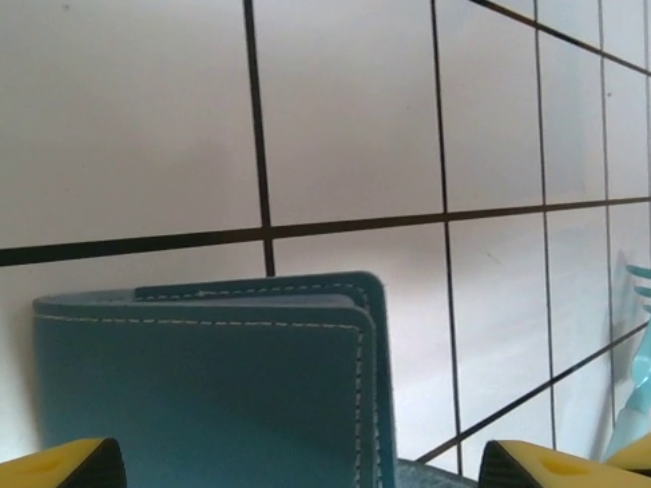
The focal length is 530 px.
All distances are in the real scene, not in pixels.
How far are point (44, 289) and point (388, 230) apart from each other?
0.416 ft

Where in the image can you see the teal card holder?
(230,417)

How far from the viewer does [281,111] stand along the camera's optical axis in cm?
17.0

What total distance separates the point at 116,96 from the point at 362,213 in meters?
0.10

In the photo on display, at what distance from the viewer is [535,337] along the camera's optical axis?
0.30m

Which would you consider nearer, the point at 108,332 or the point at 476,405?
the point at 108,332

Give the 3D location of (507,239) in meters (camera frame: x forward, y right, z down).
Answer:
(0.274, 0.092, -0.002)

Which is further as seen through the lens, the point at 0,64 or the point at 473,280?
the point at 473,280

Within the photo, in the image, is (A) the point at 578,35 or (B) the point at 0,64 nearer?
(B) the point at 0,64

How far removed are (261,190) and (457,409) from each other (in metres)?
0.14

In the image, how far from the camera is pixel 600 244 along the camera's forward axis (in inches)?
14.49

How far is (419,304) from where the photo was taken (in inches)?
8.66

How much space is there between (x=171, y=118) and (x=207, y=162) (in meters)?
0.02

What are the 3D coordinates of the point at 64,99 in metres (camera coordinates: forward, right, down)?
(0.123, -0.062, -0.034)

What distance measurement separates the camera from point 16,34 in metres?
0.12

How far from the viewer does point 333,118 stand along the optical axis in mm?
187

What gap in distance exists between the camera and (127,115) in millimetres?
134

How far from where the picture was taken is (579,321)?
340 millimetres
